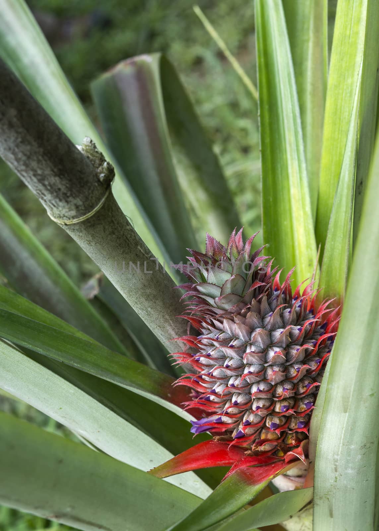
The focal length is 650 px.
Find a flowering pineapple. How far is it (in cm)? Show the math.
Position in the image: (253, 349)
Edge pixels: (232, 233), (274, 456)
Size in pixels = √((274 − 232)² + (456 − 233)²) = 227 px
Real size ≈ 12.5 cm
Distance = focal length × real size / size in pixels = 650 × 12.5 / 227 = 35.8 cm
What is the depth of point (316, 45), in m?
0.424
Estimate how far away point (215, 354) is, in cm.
36.2
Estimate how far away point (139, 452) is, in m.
0.358
